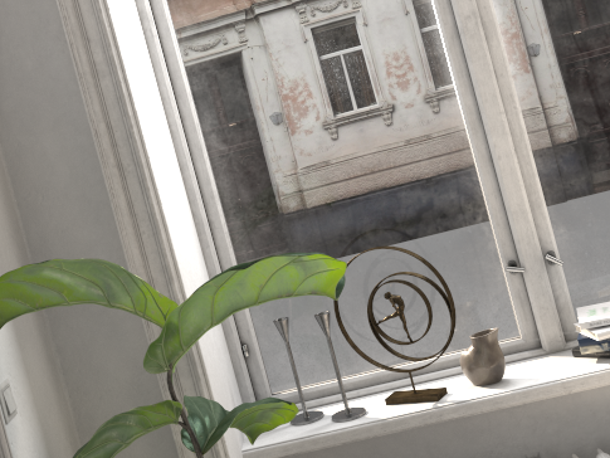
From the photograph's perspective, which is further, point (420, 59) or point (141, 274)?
point (420, 59)

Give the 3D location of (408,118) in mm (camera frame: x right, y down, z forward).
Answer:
(291, -314, 3208)

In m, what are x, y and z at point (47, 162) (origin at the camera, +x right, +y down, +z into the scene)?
(-0.64, -0.16, 2.73)

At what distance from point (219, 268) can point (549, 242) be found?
927 mm

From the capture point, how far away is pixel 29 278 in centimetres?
221

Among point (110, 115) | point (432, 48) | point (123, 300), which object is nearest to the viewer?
point (123, 300)

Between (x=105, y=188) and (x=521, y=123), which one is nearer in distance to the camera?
(x=105, y=188)

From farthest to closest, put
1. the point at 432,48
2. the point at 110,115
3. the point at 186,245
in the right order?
the point at 432,48, the point at 186,245, the point at 110,115

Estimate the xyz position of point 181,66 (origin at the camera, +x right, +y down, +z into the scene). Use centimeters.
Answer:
(-35, -47, 318)

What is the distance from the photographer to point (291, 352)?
10.3ft

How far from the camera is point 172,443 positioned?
9.22 feet

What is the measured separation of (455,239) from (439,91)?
1.39 ft

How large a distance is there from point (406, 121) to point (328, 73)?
0.26 meters

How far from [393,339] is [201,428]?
0.85 metres

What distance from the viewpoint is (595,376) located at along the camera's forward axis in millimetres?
2975

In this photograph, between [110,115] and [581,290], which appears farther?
[581,290]

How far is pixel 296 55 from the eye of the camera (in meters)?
3.19

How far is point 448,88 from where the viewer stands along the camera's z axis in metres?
3.20

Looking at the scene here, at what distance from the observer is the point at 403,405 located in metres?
3.08

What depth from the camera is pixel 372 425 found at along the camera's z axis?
3003 mm

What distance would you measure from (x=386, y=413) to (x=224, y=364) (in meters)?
0.45

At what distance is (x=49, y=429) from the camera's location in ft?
8.57

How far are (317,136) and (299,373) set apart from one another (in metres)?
0.69
